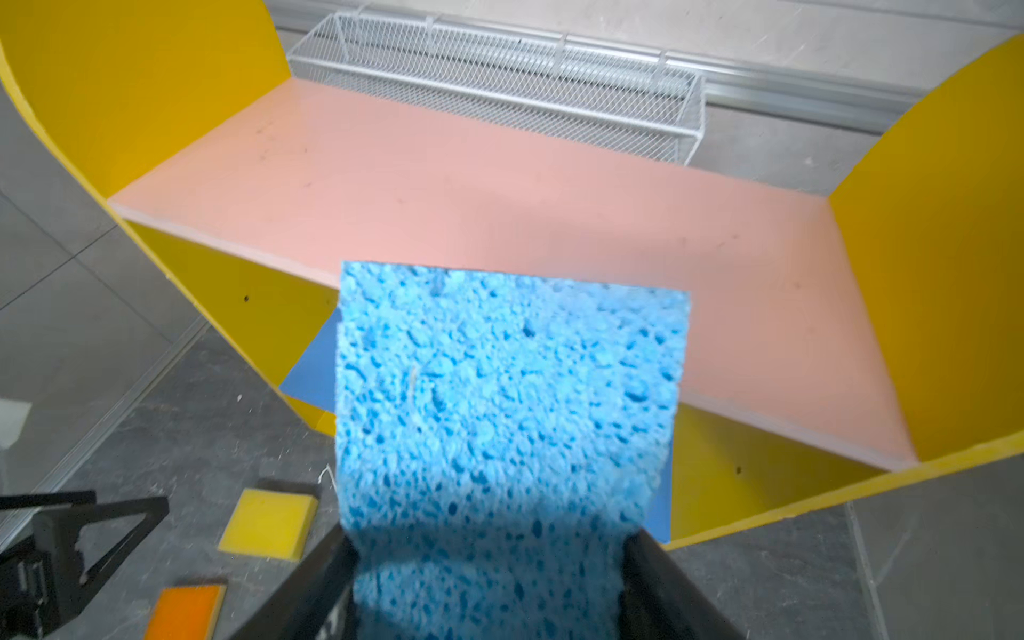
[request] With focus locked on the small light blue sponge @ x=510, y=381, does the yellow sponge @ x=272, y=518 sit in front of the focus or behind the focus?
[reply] behind the focus
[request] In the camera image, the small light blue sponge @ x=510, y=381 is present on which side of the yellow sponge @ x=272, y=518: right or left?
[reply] right
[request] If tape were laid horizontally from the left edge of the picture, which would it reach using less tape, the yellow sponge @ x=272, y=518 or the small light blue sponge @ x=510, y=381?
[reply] the yellow sponge
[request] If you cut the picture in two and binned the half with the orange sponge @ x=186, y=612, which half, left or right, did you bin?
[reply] left
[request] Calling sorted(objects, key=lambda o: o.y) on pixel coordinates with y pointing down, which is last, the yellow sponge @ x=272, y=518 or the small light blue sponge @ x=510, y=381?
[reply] the yellow sponge
